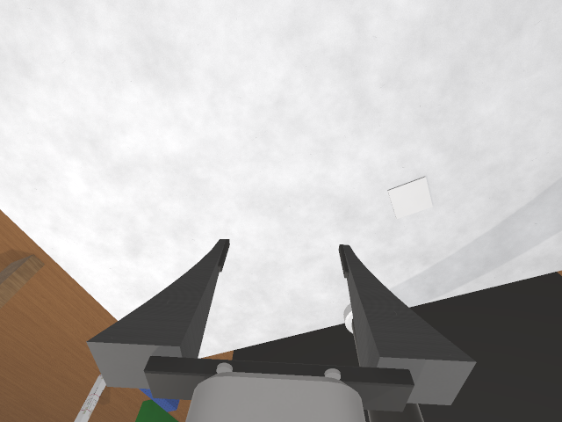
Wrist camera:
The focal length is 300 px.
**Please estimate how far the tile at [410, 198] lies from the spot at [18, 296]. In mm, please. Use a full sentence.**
A string stretched from the tile at [410, 198] to the spot at [18, 296] would measure 2490 mm.

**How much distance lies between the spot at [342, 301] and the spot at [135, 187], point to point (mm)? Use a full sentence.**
Measured in 3D, the distance from the spot at [342, 301] to the spot at [135, 187] is 394 mm.

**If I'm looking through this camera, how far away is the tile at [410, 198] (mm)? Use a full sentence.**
Measured from the camera, the tile at [410, 198] is 429 mm away.

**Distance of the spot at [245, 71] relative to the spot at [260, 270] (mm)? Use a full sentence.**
The direct distance between the spot at [260, 270] and the spot at [245, 71] works out to 308 mm.

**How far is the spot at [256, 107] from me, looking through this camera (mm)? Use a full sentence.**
The camera's distance to the spot at [256, 107] comes out to 369 mm.

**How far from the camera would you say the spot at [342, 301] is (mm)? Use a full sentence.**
From where the picture was taken, the spot at [342, 301] is about 548 mm away.

